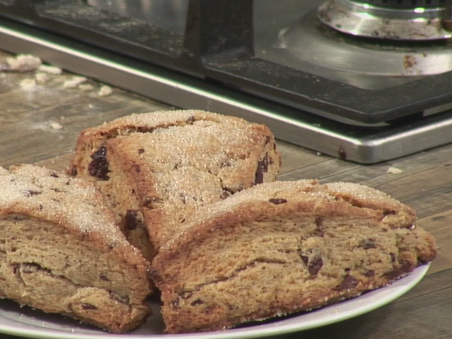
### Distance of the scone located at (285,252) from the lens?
23.0 in.

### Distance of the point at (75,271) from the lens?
23.2 in.

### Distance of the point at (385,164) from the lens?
31.6 in.

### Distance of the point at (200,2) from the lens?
34.1 in.

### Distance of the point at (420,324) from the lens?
24.7 in.

